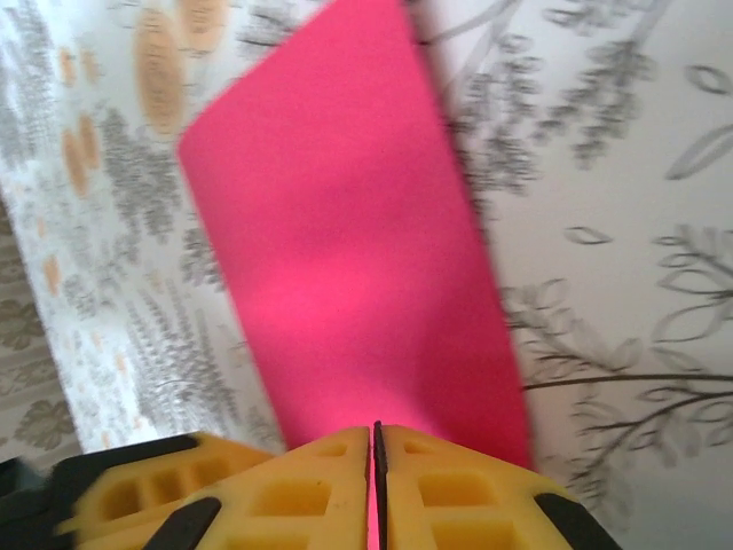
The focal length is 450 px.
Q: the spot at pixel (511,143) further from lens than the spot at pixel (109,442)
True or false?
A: False.
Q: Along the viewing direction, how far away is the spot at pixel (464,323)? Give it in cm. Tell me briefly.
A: 8.8 centimeters from the camera.
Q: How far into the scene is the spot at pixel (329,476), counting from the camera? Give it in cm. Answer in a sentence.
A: It's about 6.9 centimeters away.
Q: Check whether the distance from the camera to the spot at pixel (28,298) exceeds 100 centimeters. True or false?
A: False.
